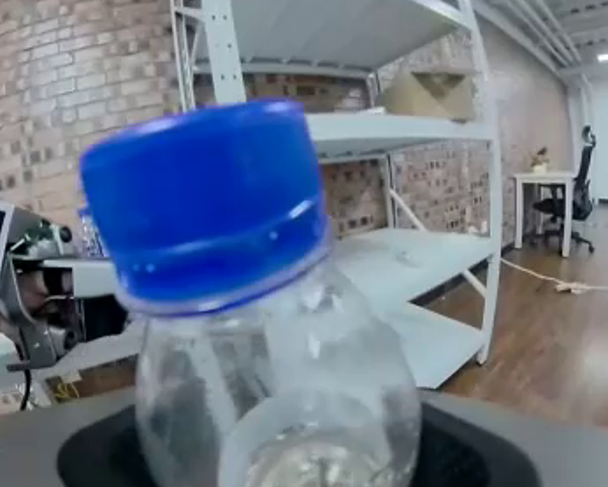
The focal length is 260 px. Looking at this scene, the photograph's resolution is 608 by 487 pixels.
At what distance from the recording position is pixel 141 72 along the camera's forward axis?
0.82m

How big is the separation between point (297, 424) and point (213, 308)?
0.04m

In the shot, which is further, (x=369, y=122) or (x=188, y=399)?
(x=369, y=122)

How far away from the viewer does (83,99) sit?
0.74 meters

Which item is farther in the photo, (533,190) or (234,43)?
(533,190)

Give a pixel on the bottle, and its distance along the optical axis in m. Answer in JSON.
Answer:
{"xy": [266, 407], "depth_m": 0.062}

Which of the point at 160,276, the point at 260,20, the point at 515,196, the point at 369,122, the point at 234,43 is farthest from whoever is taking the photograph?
the point at 515,196

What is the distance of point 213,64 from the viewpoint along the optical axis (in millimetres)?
406

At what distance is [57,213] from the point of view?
75.1cm

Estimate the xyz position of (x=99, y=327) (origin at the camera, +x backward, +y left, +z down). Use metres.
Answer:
(-0.214, 0.202, 0.083)

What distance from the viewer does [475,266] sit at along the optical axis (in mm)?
2076

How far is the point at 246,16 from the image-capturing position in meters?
0.65

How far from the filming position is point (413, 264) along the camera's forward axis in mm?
815

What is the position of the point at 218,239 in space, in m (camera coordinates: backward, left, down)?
(-0.057, 0.019, -0.001)

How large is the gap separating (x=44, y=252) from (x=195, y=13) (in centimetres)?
66.1

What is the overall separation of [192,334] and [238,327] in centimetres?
1.2

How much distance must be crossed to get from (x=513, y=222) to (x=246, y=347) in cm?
325.3

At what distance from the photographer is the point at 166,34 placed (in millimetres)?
836
